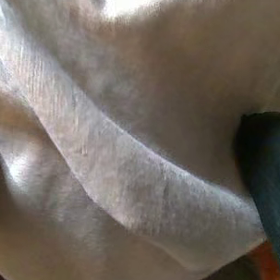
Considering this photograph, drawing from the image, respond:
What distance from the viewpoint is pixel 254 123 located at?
3.61 inches

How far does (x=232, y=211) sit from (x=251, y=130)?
0.020 meters

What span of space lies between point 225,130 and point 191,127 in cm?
1.1

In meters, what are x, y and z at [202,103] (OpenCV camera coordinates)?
(0.014, -0.008, 0.087)

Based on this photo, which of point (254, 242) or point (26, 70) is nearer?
point (26, 70)

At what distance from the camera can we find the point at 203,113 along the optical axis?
3.48 inches

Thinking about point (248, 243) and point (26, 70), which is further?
point (248, 243)

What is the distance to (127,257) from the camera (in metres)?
0.095

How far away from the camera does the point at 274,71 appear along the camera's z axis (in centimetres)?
9.0

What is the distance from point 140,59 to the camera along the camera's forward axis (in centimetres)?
7.6

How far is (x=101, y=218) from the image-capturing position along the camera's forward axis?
8.7 centimetres

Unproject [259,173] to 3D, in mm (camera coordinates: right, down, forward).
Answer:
(28, 8, 88)

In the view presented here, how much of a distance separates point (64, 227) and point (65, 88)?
0.122 feet

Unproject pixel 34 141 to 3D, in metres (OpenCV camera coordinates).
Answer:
(-0.024, 0.000, 0.083)

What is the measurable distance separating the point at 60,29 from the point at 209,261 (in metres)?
0.064

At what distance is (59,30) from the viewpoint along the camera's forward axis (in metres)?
0.071

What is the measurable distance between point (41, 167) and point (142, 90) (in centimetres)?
2.9

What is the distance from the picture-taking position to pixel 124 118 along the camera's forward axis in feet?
0.257

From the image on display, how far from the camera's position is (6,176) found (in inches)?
3.45
